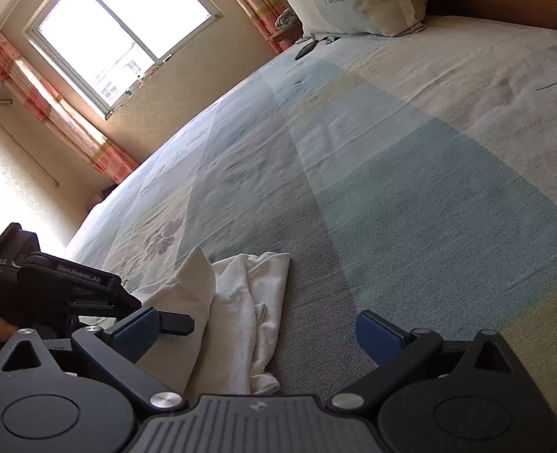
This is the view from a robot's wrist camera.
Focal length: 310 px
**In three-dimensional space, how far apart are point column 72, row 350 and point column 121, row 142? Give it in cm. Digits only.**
290.5

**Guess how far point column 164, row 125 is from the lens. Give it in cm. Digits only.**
248.2

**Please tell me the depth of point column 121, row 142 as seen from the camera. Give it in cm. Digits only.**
249.6

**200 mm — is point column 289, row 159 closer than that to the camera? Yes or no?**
no

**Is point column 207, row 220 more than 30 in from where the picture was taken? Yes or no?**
no

